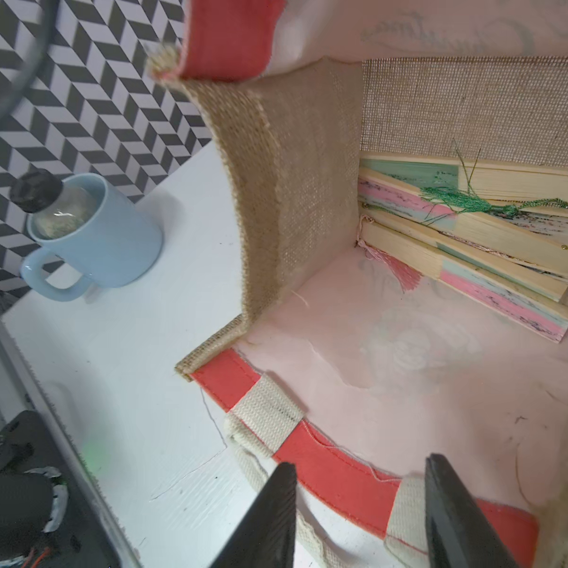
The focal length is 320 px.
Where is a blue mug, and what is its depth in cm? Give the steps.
Position in the image: (110, 249)
Opposite edges: (40, 293), (128, 199)
Apparent size = sqrt((128 - 40)^2 + (293 - 199)^2) = 129 px
True size ≈ 15.1 cm
Distance from the camera = focal length * true size / apparent size = 320 * 15.1 / 129 = 37.5 cm
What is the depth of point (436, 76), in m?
0.202
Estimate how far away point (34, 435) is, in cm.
32.5
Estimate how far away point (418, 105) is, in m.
0.214
